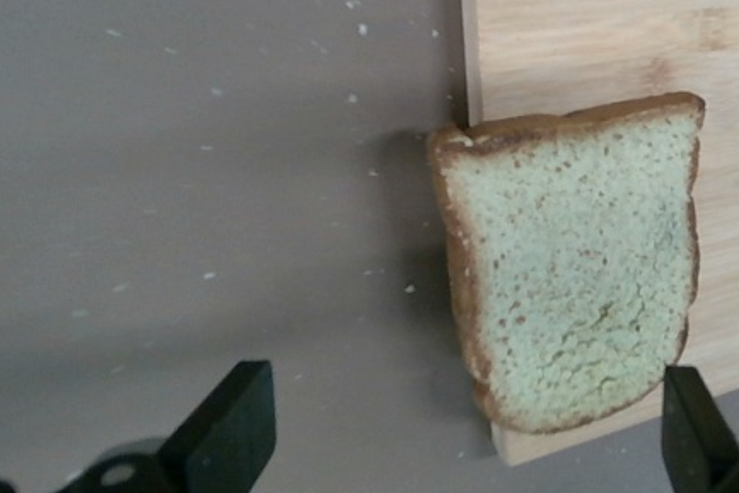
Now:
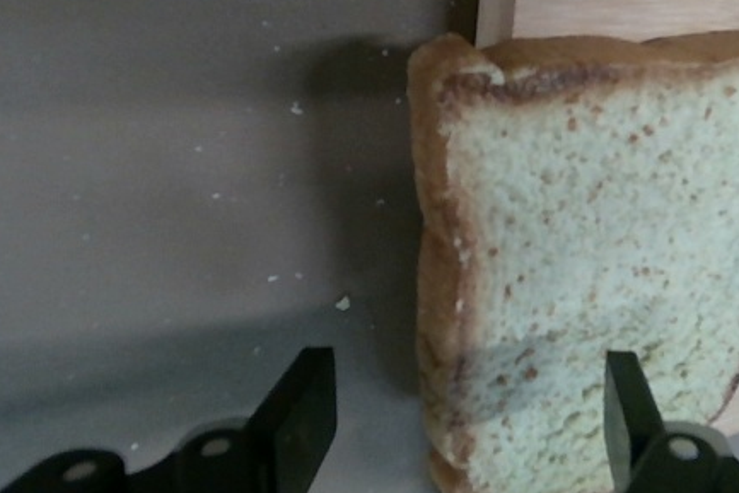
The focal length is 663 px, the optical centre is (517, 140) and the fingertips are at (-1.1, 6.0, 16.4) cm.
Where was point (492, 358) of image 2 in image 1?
[494, 307]
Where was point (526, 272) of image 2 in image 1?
[505, 252]
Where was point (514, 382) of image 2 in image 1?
[511, 324]
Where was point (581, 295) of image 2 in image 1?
[545, 268]
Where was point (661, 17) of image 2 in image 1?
[576, 98]
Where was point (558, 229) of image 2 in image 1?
[521, 226]
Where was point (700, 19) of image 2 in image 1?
[604, 96]
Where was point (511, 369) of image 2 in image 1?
[507, 315]
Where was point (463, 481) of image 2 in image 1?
[487, 393]
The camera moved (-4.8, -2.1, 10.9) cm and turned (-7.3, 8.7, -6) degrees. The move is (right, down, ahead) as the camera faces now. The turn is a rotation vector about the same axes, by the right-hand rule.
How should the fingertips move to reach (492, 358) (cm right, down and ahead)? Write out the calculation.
Match in image 1: (494, 307)
Lens distortion: small
Corrected for the turn = (494, 307) rotated by (7.3, -8.7, 6) degrees = (381, 213)
Shift in y = 213 − 358 = -145 px
Pixels from centre = 213 − 140 = 73 px
Depth = (focal length × move down − pixels from centre × move ahead) / shift = (663 × (-2.1) − 73 × 10.9) / (-145) = (-1392.3 − 795.7) / (-145) = -2188 / (-145) = 15.1 cm
Right of the camera = (x − centre x) × depth / focal length = (492 − 517) × 15.1 / 663 = -0.6 cm
Down from the camera = (y − centre y) × depth / focal length = (358 − 140) × 15.1 / 663 = 5.0 cm
Offset = (right, down, depth) − fingertips = (-0.6, 5.0, 15.1) − (-1.1, 6.0, 16.4) = (0.5, -1.0, -1.3) cm
Between the fingers? maybe
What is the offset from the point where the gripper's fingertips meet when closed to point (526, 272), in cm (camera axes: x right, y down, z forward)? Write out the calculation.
Match in image 1: (505, 252)
Lens distortion: small
Corrected for the turn = (505, 252) rotated by (7.3, -8.7, 6) degrees = (397, 160)
Shift in x = 397 − 526 = -129 px
Pixels from centre = 397 − 517 = -120 px
Depth = (focal length × move right − pixels from centre × move ahead) / shift = (663 × (-4.8) − (-120) × 10.9) / (-129) = (-3182.4 − (-1308)) / (-129) = -1874.4 / (-129) = 14.5 cm
Right of the camera = (x − centre x) × depth / focal length = (526 − 517) × 14.5 / 663 = 0.2 cm
Down from the camera = (y − centre y) × depth / focal length = (272 − 140) × 14.5 / 663 = 2.9 cm
Offset = (right, down, depth) − fingertips = (0.2, 2.9, 14.5) − (-1.1, 6.0, 16.4) = (1.3, -3.1, -1.9) cm
Between the fingers? no
